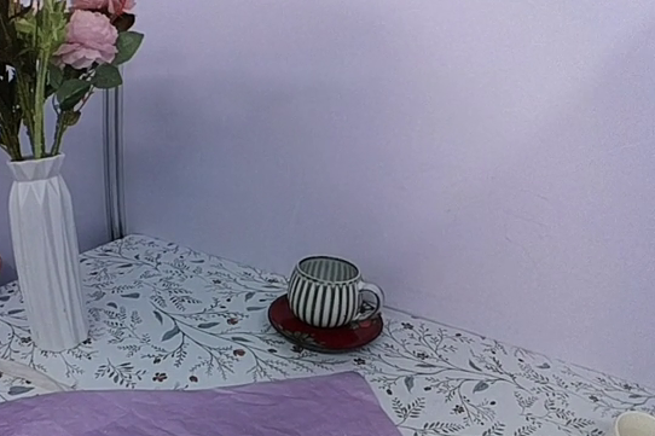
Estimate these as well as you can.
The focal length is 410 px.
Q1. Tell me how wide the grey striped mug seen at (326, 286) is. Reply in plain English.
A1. Edge to edge, the grey striped mug seen at (326, 286) spans 12.3 cm.

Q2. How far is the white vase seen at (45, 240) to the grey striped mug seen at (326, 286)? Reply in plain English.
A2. The 3D distance between the white vase seen at (45, 240) and the grey striped mug seen at (326, 286) comes to 34.0 cm.

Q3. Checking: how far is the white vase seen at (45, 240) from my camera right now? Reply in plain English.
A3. Seen from the camera, the white vase seen at (45, 240) lies at a depth of 40.9 cm.

